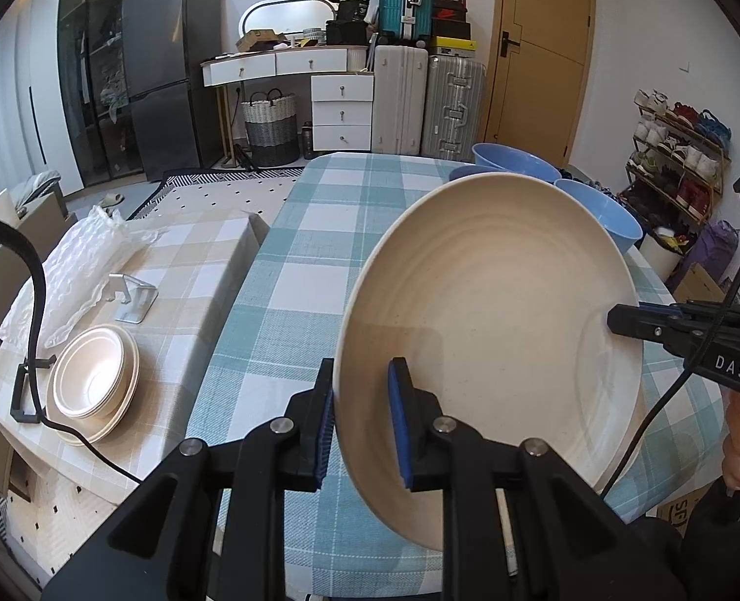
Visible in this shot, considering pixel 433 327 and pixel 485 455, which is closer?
pixel 485 455

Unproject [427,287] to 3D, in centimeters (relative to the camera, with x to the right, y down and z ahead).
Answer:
(3.0, -0.7, 15.5)

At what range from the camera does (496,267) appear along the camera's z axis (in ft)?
0.545

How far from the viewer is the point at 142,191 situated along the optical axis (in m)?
1.798

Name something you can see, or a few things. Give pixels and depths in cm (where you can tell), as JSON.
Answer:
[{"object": "white bubble-wrap sheet", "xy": [77, 265]}, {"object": "beige checked table", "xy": [196, 275], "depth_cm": 55.6}]

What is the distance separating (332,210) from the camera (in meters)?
0.552

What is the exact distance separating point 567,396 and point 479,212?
5.32 inches

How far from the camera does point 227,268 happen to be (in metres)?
0.592

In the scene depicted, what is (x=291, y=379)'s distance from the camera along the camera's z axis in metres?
0.302

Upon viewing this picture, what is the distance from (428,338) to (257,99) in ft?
8.639

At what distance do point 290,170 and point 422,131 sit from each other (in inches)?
41.89

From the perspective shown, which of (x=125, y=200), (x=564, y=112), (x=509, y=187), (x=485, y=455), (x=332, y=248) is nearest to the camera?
(x=485, y=455)

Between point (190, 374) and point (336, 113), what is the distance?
7.011 ft

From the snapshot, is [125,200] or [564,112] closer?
[125,200]

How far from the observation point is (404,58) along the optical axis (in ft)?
5.149

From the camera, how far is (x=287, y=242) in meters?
0.470

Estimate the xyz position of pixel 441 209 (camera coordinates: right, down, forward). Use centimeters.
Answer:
(3.6, -4.5, 13.9)

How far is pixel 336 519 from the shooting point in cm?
20.4
